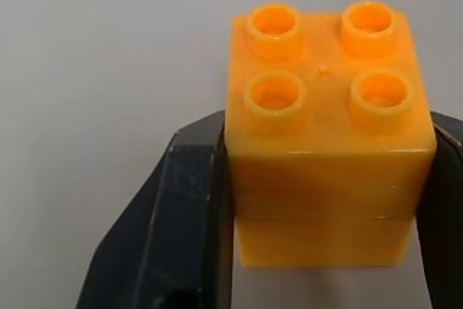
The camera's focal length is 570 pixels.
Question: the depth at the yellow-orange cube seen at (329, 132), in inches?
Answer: about 3.3 inches

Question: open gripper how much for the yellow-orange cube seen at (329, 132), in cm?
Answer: about 3.0 centimetres

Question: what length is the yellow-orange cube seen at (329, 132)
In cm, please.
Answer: about 4.3 centimetres

